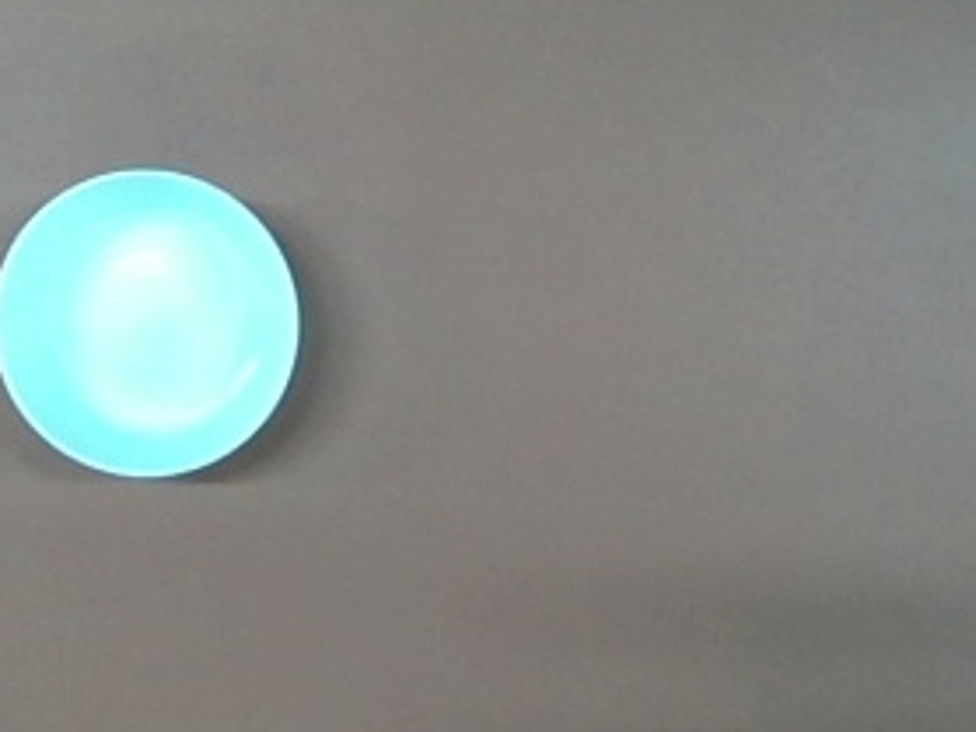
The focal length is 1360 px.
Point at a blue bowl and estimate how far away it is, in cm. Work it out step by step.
Pixel: (141, 302)
Edges: (37, 214), (255, 432)
Size in the image = √((255 - 37)² + (432 - 214)²) = 308 px
True size ≈ 12.4 cm
Depth = focal length × true size / size in the image = 1360 × 12.4 / 308 = 54.8 cm
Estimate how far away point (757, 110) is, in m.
0.563
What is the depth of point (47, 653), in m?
0.588
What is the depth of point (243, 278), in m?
0.565
